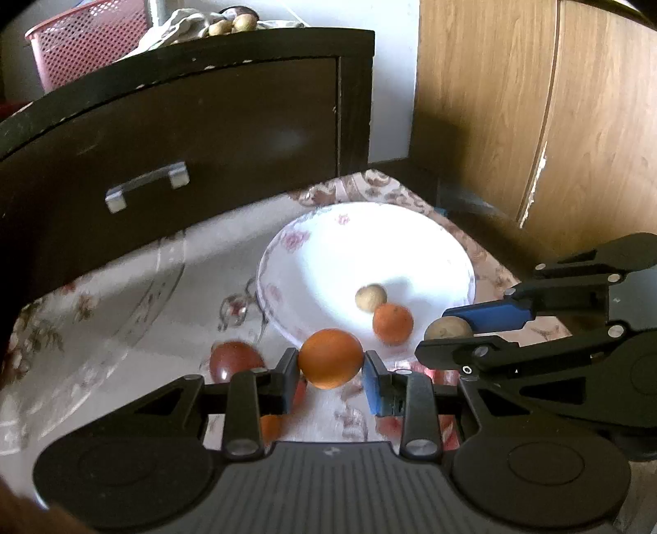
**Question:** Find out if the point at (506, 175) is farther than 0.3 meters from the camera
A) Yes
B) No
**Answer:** A)

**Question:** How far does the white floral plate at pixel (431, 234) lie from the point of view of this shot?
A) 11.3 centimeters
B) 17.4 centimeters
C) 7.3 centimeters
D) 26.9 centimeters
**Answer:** D)

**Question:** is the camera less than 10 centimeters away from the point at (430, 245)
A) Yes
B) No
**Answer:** B)

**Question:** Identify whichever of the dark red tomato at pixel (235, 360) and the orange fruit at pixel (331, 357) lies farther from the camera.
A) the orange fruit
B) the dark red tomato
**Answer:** B)

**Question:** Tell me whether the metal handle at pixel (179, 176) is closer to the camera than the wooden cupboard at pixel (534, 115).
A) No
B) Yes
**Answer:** B)

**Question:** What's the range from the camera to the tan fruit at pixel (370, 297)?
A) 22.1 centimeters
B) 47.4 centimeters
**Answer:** A)

